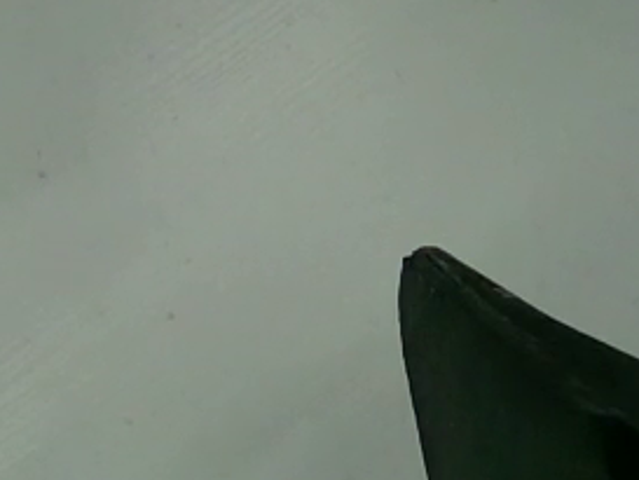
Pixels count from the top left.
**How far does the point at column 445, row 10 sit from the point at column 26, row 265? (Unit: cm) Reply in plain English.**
It comes to 19.2 cm.

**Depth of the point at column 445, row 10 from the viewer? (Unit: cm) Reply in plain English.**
Its depth is about 37.1 cm.

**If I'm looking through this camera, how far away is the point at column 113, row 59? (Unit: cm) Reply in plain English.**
I'd estimate 32.4 cm.

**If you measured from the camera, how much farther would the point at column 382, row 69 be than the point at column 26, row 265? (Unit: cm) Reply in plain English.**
The point at column 382, row 69 sits 5.0 cm further back.

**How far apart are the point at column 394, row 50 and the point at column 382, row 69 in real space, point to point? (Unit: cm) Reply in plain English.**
Roughly 0.9 cm in a straight line.

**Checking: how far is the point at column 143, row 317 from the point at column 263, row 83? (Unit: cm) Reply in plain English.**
Approximately 9.8 cm.

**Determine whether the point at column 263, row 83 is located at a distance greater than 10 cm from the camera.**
Yes

